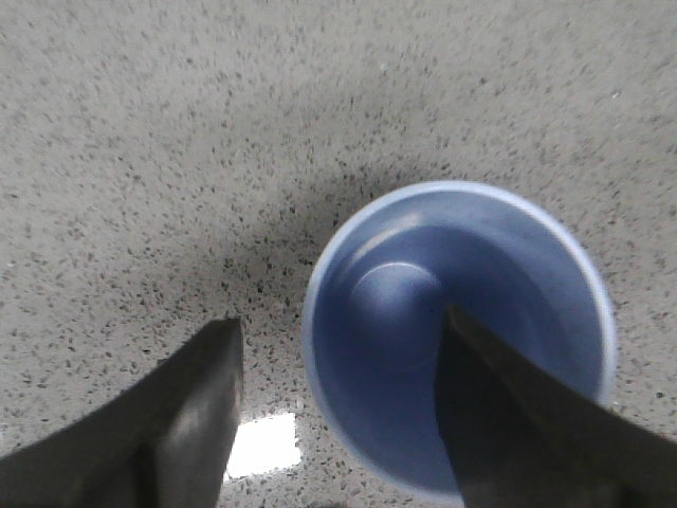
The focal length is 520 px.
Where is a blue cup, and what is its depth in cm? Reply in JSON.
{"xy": [434, 246], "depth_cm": 20.5}
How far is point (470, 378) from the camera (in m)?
0.099
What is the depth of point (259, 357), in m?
0.230
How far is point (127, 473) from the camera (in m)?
0.065
